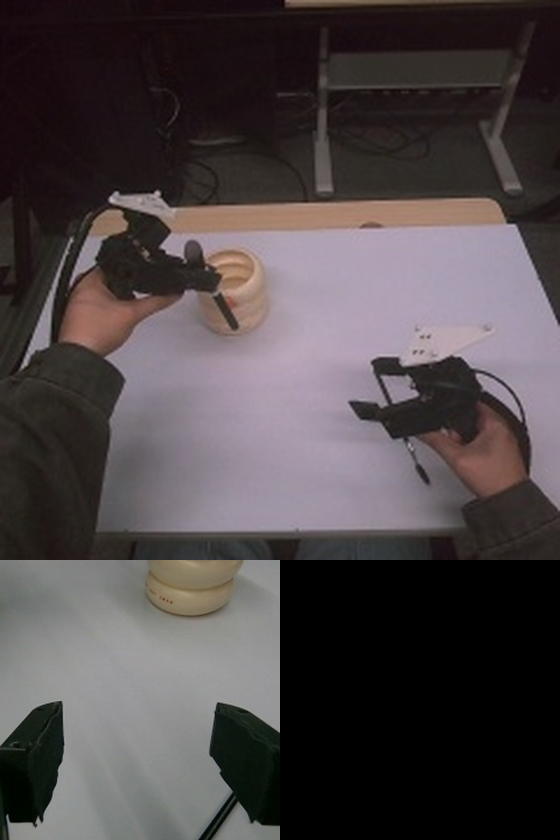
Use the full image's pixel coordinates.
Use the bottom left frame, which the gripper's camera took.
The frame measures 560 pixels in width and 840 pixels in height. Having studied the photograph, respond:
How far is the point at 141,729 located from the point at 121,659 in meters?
0.083

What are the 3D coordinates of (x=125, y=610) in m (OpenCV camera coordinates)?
(-0.018, -0.108, 0.306)

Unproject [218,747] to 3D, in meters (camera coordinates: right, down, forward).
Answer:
(0.029, 0.018, 0.100)

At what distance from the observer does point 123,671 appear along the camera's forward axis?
0.246 meters

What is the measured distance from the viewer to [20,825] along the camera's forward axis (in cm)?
16.2

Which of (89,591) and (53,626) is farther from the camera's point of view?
(89,591)

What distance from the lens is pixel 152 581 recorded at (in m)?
0.288

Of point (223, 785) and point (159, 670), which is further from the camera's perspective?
point (159, 670)

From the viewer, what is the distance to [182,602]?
0.279 meters

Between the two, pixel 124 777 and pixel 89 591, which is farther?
pixel 89 591

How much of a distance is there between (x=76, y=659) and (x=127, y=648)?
55mm

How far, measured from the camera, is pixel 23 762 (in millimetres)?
65

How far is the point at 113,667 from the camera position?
9.80 inches

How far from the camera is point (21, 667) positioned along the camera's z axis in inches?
9.75

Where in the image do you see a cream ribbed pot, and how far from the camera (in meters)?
[189, 586], 0.265 meters

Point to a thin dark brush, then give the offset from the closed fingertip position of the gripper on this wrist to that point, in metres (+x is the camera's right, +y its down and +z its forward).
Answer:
(218,822), offset (0.053, 0.072, 0.055)

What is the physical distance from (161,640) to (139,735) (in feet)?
0.383

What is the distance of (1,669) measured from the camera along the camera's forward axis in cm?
24.6

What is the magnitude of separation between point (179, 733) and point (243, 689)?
76 millimetres
